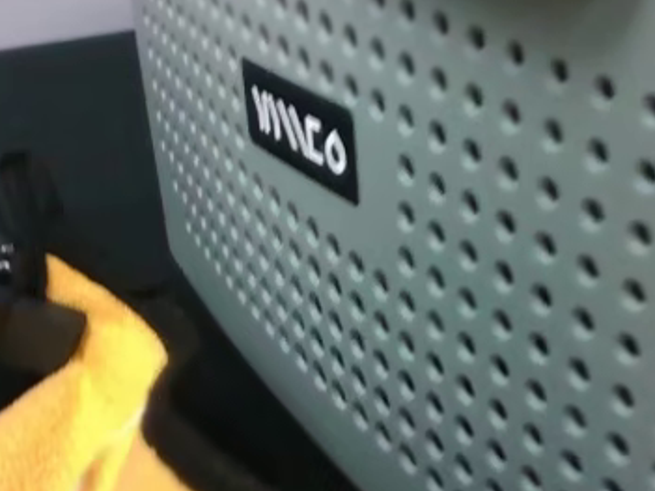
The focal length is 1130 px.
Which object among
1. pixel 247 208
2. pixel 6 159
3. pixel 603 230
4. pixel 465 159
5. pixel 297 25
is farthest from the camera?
pixel 6 159

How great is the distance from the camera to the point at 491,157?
0.195 metres

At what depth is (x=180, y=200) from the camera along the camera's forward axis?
36.8 centimetres

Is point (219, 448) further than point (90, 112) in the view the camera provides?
No

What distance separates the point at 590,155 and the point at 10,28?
1.735 feet

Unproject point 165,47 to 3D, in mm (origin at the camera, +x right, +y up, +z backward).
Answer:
(-46, 57, -336)

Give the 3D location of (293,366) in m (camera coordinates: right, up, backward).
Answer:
(-0.009, -0.032, -0.300)

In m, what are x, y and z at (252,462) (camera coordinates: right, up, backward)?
(-0.020, -0.059, -0.306)

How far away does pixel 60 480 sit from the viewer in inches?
11.51

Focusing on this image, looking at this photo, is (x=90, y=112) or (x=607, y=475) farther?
(x=90, y=112)

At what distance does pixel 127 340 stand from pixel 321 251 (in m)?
0.089

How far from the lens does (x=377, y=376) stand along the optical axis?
0.835 ft

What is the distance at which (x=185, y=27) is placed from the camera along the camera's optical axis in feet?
1.015

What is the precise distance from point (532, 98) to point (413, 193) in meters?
0.044

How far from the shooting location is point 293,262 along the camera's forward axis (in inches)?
11.08

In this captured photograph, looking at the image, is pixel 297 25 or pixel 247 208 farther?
pixel 247 208

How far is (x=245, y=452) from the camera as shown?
0.310 meters

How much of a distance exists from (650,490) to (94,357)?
0.188 m

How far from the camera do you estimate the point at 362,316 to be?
0.840 feet

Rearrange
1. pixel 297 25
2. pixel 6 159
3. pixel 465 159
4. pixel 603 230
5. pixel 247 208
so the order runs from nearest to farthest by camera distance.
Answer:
pixel 603 230
pixel 465 159
pixel 297 25
pixel 247 208
pixel 6 159

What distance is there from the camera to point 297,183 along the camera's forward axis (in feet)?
0.870

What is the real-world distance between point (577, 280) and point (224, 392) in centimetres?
17.0

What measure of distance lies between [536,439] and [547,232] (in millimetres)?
45
